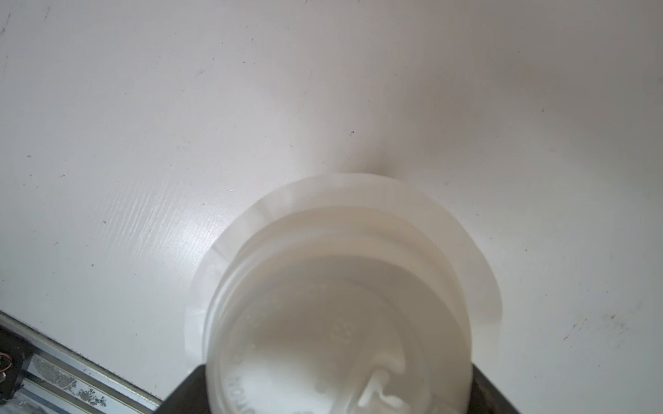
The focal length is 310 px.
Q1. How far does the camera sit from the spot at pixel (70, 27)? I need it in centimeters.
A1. Around 26 cm

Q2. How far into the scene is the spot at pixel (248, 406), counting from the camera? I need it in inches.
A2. Around 4 in

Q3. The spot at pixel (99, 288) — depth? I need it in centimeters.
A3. Around 29 cm

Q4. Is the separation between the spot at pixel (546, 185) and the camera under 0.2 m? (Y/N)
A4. N

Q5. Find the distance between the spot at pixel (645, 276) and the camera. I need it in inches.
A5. Around 12 in

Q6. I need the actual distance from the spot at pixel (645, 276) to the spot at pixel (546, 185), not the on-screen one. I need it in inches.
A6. Around 5 in

